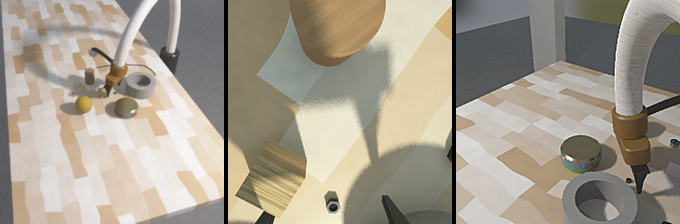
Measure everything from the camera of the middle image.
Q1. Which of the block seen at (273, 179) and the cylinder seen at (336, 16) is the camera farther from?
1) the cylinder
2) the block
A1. 2)

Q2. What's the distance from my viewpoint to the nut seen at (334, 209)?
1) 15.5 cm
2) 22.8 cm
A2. 1)

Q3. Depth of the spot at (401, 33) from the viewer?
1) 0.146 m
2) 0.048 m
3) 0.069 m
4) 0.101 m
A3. 1)

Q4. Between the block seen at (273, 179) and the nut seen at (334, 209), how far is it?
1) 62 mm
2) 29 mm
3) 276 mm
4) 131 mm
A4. 1)

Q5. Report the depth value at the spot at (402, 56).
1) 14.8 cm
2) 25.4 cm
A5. 1)

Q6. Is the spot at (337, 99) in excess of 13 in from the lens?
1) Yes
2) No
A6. 2)

